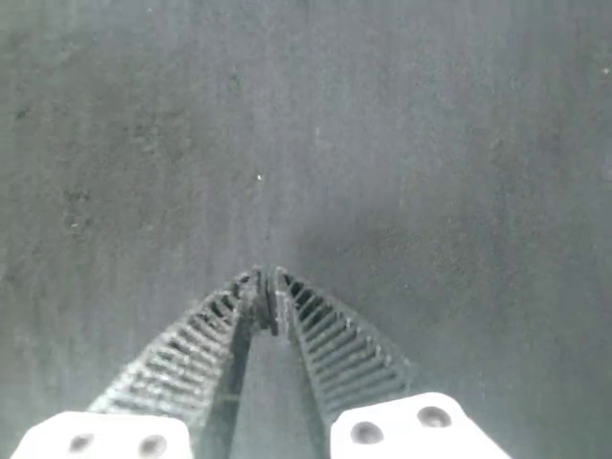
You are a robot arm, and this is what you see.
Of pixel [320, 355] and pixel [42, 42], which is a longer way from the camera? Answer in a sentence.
Pixel [42, 42] is further.

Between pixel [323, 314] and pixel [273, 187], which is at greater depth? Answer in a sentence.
Pixel [273, 187] is further away.

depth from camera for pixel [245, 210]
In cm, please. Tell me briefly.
14.8 cm or so.

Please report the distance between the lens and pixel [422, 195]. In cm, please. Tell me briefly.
Close to 14.9 cm.

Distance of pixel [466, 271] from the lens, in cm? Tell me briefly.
Looks like 15.1 cm.

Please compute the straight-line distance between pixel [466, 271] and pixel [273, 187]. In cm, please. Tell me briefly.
Roughly 7.3 cm.

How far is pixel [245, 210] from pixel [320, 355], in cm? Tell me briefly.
Just about 6.7 cm.

